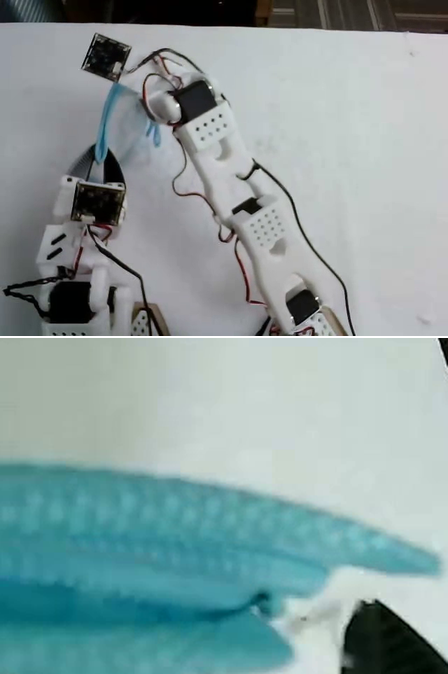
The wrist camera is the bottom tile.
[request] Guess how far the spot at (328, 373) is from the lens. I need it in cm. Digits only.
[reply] 35
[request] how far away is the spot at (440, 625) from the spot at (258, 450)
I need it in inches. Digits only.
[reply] 6
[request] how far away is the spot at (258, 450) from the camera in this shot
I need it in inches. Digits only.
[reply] 13
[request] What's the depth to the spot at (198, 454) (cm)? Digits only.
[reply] 31
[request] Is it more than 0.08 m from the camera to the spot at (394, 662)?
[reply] Yes.
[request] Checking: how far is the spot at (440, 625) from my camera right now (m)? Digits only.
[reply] 0.36
